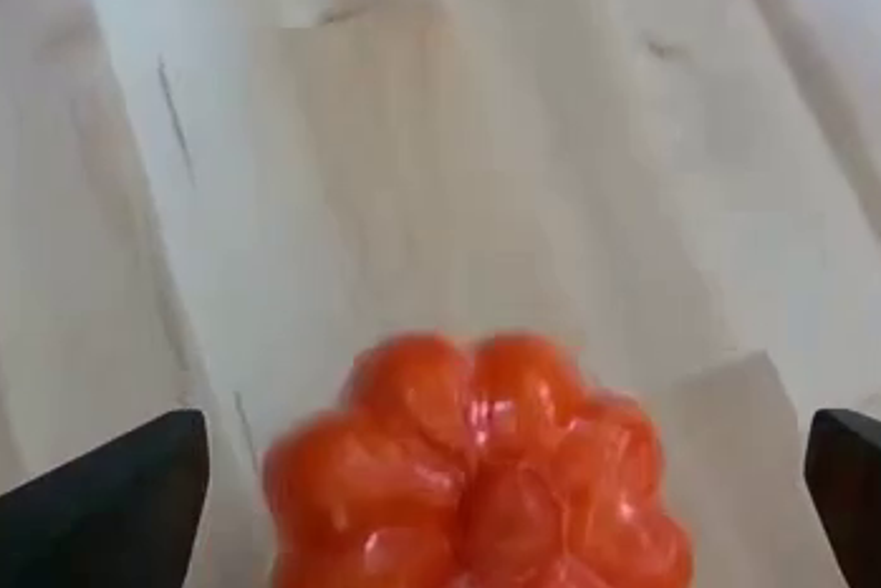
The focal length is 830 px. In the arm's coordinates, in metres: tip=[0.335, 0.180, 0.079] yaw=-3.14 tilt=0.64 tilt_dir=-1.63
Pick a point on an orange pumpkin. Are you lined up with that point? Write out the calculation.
Orange pumpkin: pixel (475, 528)
Where the gripper would land if lowered straight down: (504, 474)
Error right in the picture ≈ -0.005 m
Error up in the picture ≈ -0.009 m
Picture right, in the arm's axes = (cos(yaw), sin(yaw)) = (cos(-3.14), sin(-3.14)) = (-1.000, -0.002)
Picture up, in the arm's axes = (-sin(yaw), cos(yaw)) = (0.002, -1.000)
Move = error right · picture right + error up · picture up = -0.005 · (-1.000, -0.002) + (-0.009) · (0.002, -1.000) = (0.005, 0.009) m
New position = tip + move = (0.335, 0.180) + (0.005, 0.009) = (0.340, 0.189) m
Distance to move = √(0.005² + 0.009²) = 0.010 m
Lined up (within 0.02 m)? 0.010 < 0.02, so yes
